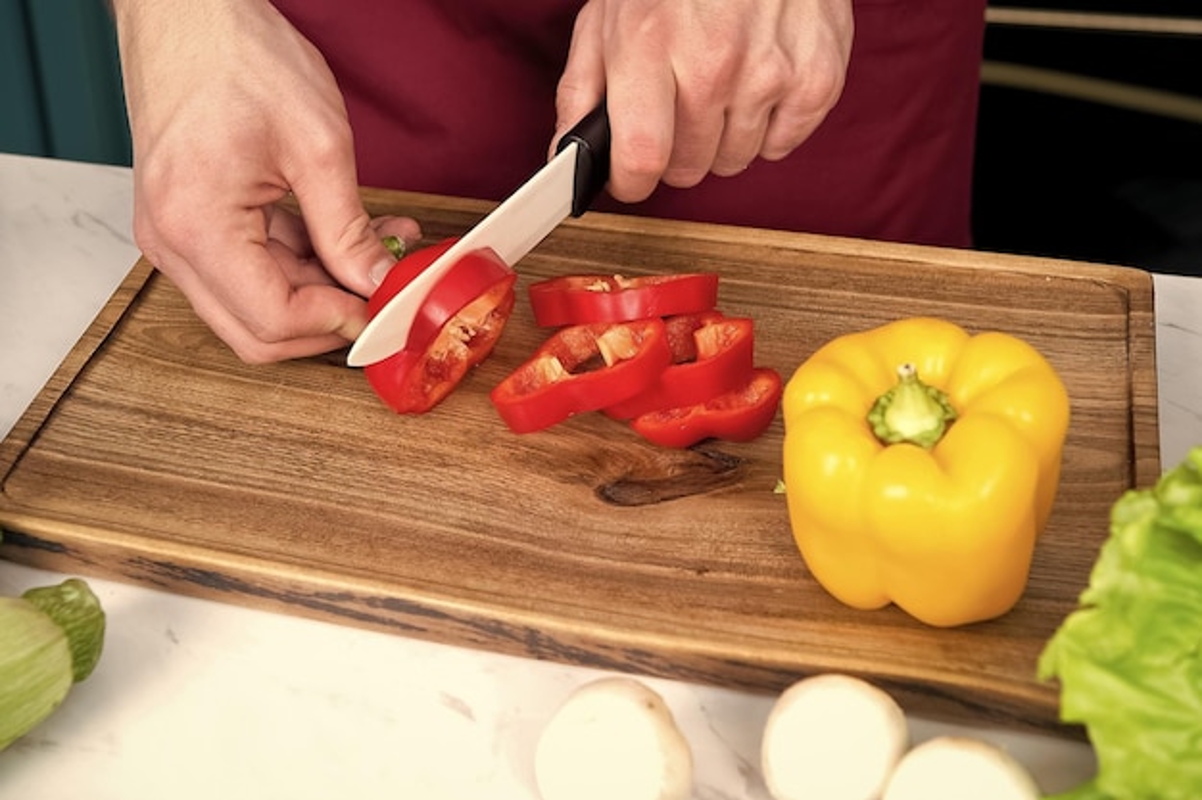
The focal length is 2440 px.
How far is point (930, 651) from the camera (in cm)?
76.7
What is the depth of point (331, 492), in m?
0.836
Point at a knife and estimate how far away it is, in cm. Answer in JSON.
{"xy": [504, 229], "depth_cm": 84.8}
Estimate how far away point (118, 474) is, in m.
0.848
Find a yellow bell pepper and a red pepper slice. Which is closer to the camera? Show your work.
Yellow bell pepper: at (924, 469), depth ~ 74.2 cm
Red pepper slice: at (621, 298), depth ~ 86.3 cm
Comparison: 74.2 < 86.3
Answer: yellow bell pepper
